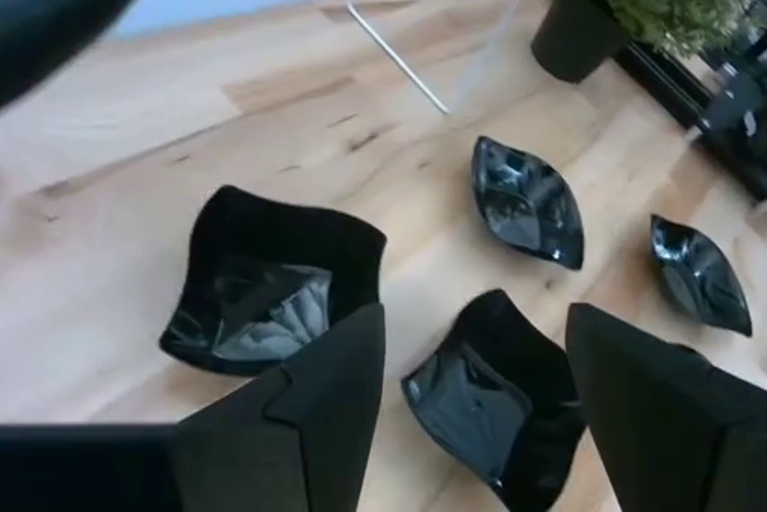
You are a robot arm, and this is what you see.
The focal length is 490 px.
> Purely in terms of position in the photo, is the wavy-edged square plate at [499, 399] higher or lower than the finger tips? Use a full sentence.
In the photo, the wavy-edged square plate at [499, 399] appears lower than the finger tips.
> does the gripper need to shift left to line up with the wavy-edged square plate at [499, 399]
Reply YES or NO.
NO
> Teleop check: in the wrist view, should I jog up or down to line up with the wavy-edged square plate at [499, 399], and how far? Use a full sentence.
The vertical component of the wavy-edged square plate at [499, 399]'s offset from the gripper axis, in the wrist image, is 11.1 cm down.
